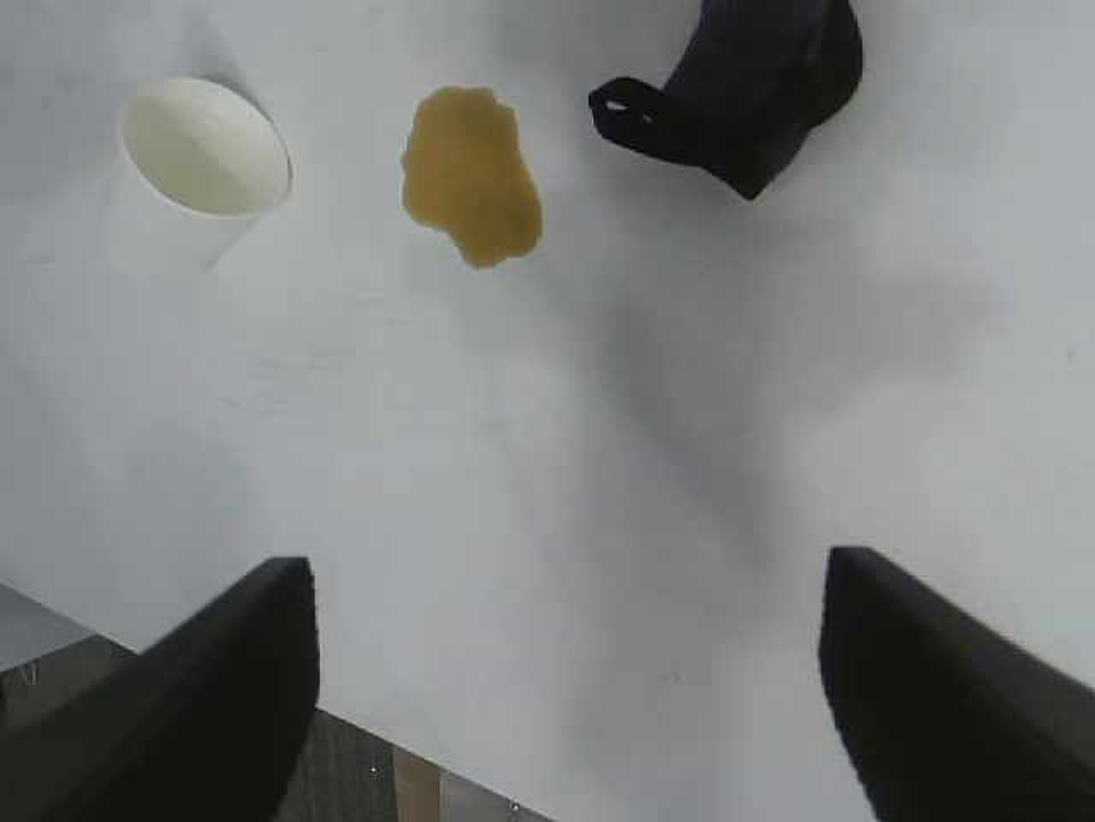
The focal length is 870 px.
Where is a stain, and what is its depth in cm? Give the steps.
Pixel: (469, 187)
Endpoints: (439, 91), (490, 265)
Apparent size = sqrt((490 - 439)**2 + (265 - 91)**2) = 181 px
True size ~ 6.9 cm
Distance from the camera = focal length * true size / apparent size = 870 * 6.9 / 181 = 33.2 cm
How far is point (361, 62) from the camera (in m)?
0.36
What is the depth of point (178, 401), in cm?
46.4
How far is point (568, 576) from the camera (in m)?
0.34
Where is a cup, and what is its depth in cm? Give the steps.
Pixel: (202, 170)
Endpoints: (196, 79), (196, 273)
Apparent size = 273 - 79 = 194 px
True size ~ 9.1 cm
Distance from the camera = focal length * true size / apparent size = 870 * 9.1 / 194 = 40.8 cm
